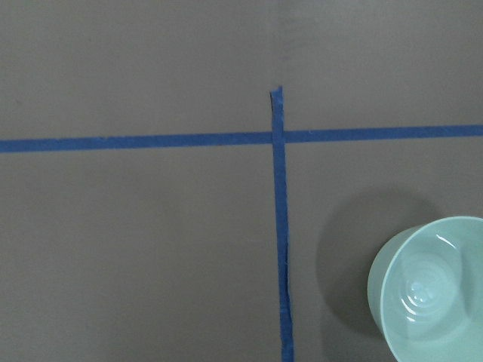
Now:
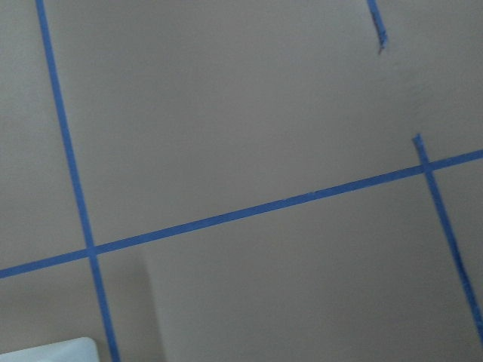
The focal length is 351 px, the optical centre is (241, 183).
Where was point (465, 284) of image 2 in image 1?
[291, 310]
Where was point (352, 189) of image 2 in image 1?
[164, 145]
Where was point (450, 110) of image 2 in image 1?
[330, 64]
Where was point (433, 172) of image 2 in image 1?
[285, 145]
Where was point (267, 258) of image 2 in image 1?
[9, 221]
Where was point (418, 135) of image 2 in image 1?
[280, 88]
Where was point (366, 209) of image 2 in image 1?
[178, 178]
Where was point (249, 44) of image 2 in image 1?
out of view
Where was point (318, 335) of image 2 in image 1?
[61, 349]
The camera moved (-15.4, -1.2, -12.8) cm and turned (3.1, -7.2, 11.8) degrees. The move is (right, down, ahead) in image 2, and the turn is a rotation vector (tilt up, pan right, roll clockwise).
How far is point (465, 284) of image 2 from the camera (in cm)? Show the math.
In image 1: (291, 310)
Lens distortion: small
Without the rotation = (291, 310) rotated by (-3.1, 7.2, -11.8) degrees = (367, 318)
Disparity in x = 367 − 465 = -98 px
Pixels from centre = 367 − 241 = 126 px
Depth = (focal length × move right − pixels from centre × move ahead) ÷ disparity = (351 × (-15.4) − 126 × (-12.8)) ÷ (-98) = (-5405.4 − (-1612.8)) ÷ (-98) = -3792.6 ÷ (-98) = 38.7 cm
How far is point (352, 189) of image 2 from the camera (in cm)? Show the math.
In image 1: (164, 145)
Lens distortion: small
Without the rotation = (164, 145) rotated by (-3.1, 7.2, -11.8) degrees = (205, 176)
Disparity in x = 205 − 352 = -147 px
Pixels from centre = 205 − 241 = -36 px
Depth = (focal length × move right − pixels from centre × move ahead) ÷ disparity = (351 × (-15.4) − (-36) × (-12.8)) ÷ (-147) = (-5405.4 − 460.8) ÷ (-147) = -5866.2 ÷ (-147) = 39.9 cm
